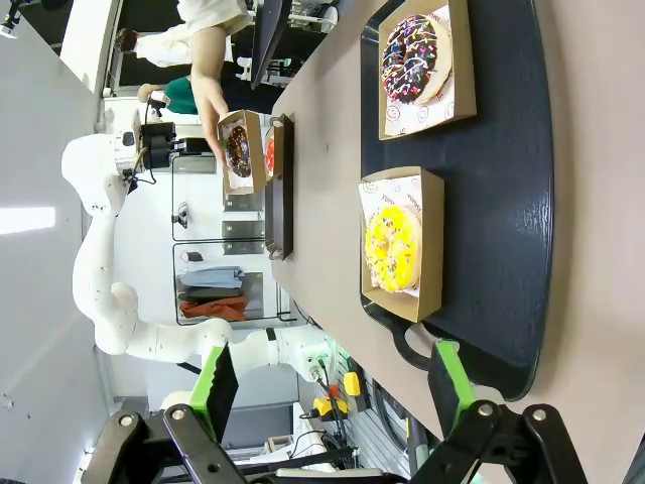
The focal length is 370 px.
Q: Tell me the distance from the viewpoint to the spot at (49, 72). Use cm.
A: 220 cm from the camera.
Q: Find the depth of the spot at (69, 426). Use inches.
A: Estimated at 96 in.
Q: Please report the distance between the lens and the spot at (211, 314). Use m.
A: It's roughly 4.17 m from the lens.
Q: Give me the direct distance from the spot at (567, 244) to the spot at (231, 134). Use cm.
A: Around 56 cm.
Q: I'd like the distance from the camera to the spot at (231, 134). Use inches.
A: Depth: 24 in.
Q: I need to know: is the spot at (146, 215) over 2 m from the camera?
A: yes
